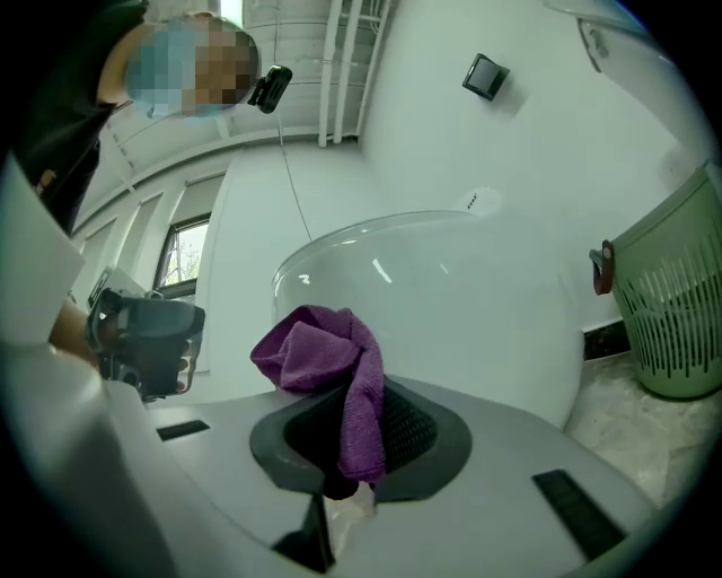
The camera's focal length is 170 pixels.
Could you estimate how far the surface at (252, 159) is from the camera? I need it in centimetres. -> Around 144.2 centimetres.
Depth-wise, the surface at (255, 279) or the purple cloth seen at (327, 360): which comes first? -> the purple cloth seen at (327, 360)
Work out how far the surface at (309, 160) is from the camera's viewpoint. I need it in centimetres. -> The depth is 154.1 centimetres.
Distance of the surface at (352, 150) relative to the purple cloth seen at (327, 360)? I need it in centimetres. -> Around 241.5 centimetres.
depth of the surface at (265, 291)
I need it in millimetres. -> It's 952 millimetres away.
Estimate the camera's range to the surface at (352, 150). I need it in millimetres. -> Somewhere near 1761 millimetres.
